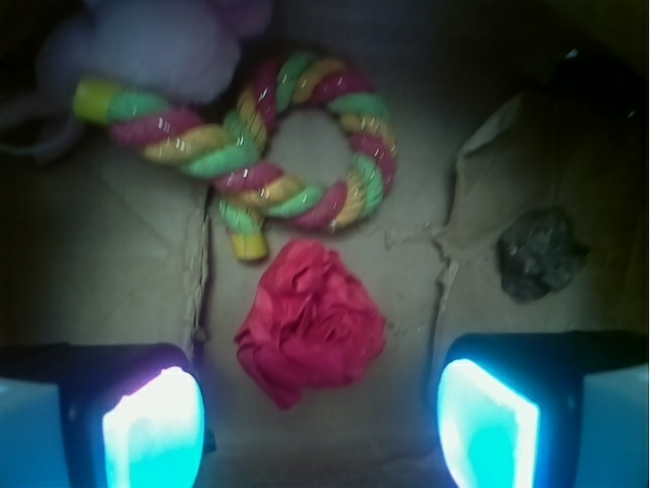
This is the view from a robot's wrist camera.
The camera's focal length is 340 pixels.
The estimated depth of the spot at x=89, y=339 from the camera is 13.3 centimetres.
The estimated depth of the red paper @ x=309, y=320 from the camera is 11.1 centimetres.
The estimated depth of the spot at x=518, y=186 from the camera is 14.5 centimetres.
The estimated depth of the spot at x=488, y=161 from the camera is 13.9 centimetres.
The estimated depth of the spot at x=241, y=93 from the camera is 12.3 centimetres.
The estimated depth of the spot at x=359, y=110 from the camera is 12.8 centimetres.
